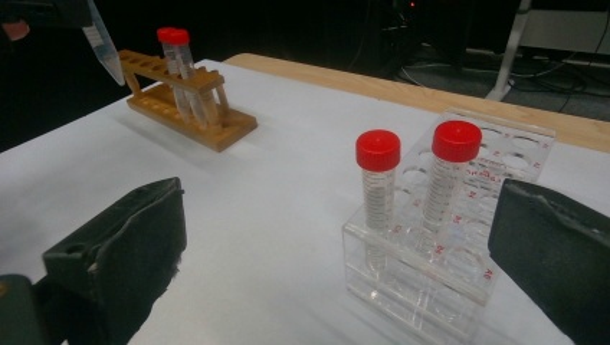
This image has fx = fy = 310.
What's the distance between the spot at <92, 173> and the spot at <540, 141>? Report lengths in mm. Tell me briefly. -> Close to 455 millimetres.
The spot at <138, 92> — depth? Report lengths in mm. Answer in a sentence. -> I'd say 490 millimetres.
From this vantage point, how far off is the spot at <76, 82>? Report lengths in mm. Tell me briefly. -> Estimated at 941 millimetres.
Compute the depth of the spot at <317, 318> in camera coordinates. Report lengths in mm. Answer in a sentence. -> It's about 214 millimetres away.
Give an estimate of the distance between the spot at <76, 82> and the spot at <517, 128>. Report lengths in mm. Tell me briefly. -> 1132 millimetres
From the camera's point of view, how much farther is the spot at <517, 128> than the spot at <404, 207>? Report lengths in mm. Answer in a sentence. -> The spot at <517, 128> sits 42 millimetres further back.
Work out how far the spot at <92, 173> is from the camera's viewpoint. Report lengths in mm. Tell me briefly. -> Roughly 380 millimetres.
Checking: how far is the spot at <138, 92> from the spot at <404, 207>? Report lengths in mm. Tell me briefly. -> Just about 464 millimetres.
